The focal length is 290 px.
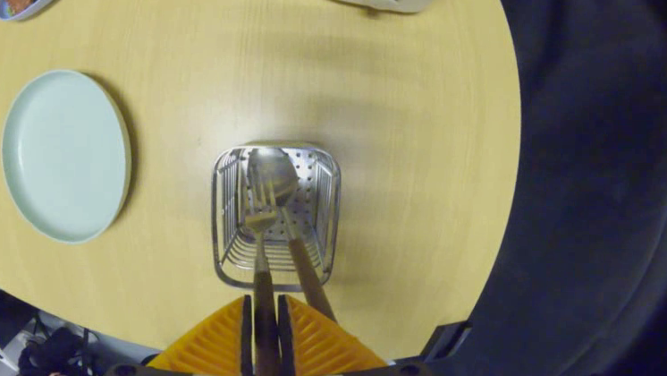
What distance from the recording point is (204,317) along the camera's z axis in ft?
0.904

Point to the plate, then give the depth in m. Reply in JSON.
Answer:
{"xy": [65, 157], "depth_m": 0.207}

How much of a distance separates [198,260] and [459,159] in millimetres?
300

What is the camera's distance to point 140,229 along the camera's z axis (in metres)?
0.245

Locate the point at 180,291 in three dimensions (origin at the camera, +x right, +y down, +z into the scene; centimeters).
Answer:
(-16.1, 13.4, 26.5)

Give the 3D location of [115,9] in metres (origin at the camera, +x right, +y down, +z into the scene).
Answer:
(-0.225, -0.231, 0.186)

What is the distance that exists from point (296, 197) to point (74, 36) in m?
0.339

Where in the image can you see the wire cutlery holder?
(275, 215)

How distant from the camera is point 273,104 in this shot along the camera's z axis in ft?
0.811

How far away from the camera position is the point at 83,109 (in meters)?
0.199

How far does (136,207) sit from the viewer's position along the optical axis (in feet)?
0.786

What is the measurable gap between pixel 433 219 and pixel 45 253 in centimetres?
48.9

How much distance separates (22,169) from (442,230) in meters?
0.509

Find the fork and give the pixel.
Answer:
[262, 269]

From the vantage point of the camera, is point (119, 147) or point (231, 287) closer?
point (119, 147)

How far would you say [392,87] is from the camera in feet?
0.861

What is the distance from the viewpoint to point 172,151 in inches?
9.36

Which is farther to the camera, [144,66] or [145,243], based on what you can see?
[145,243]

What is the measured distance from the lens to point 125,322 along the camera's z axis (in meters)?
0.259

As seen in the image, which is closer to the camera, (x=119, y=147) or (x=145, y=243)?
(x=119, y=147)
